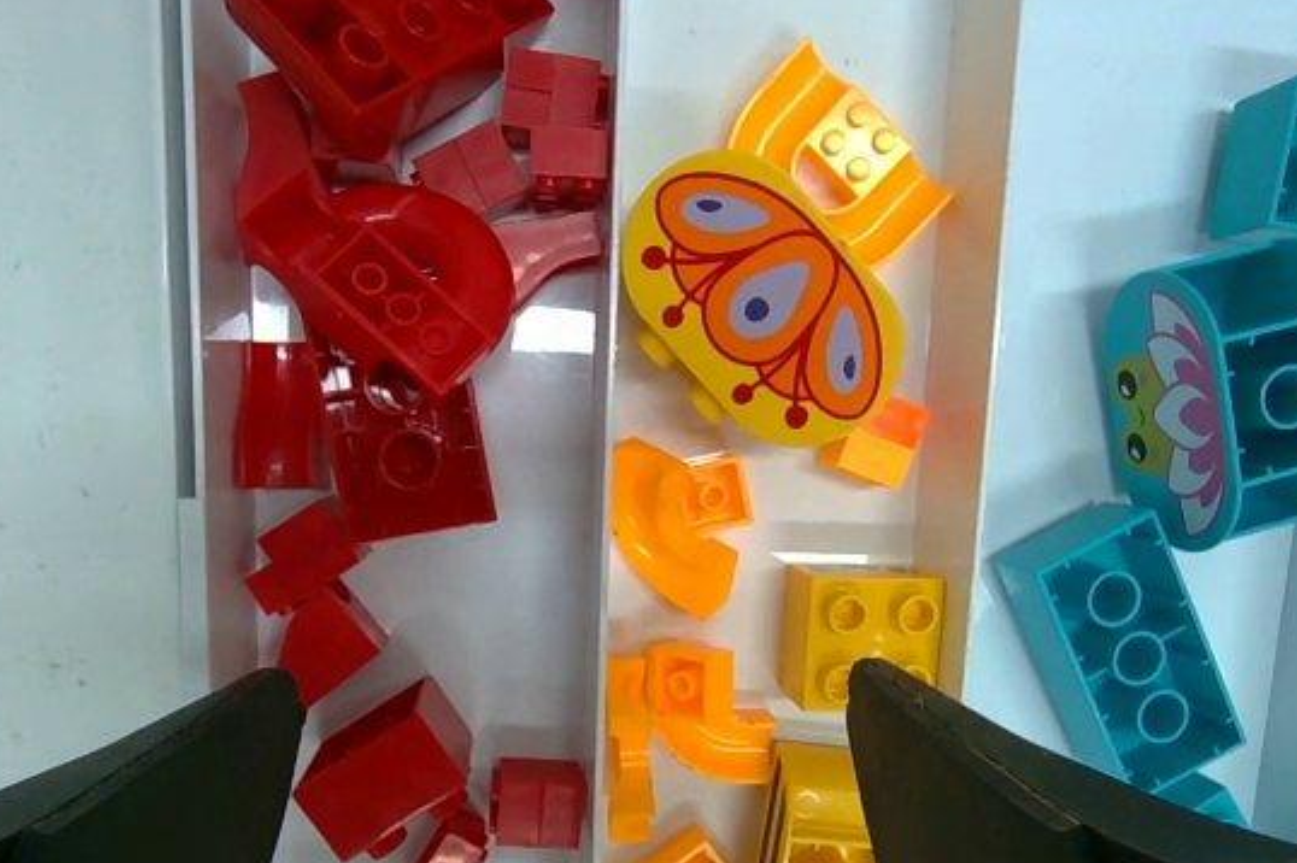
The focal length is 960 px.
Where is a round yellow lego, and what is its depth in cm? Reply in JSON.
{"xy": [748, 290], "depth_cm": 18.4}
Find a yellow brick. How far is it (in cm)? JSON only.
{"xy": [844, 615], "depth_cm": 21.3}
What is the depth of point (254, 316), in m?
0.201
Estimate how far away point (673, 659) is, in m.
0.216
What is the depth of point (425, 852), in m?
0.227
